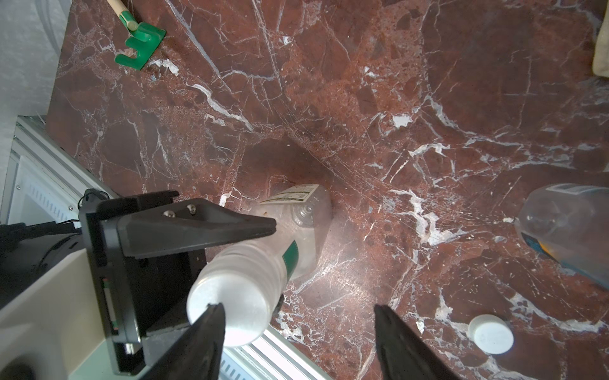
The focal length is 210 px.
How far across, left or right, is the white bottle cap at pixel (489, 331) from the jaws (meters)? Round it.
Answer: Looks like 0.22 meters right.
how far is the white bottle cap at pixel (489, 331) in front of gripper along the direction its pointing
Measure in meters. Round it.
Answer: It's 0.10 meters.
